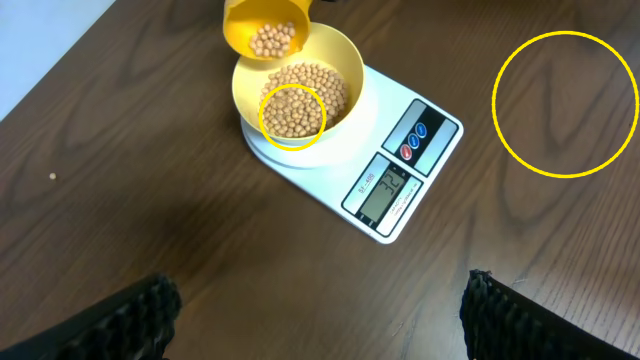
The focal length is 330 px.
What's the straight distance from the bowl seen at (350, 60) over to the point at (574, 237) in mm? ~273 mm
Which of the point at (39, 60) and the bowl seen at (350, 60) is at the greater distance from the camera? the point at (39, 60)
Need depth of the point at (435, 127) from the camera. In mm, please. ~333 mm
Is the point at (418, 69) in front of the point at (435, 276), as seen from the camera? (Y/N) N
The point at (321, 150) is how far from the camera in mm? ~313 mm
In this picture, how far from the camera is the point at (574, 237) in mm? ~308 mm
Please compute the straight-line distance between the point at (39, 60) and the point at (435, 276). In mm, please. ~538 mm
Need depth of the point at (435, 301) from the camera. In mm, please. ~300 mm
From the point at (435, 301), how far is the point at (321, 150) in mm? ~177 mm
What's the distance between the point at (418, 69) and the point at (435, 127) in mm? ~86 mm
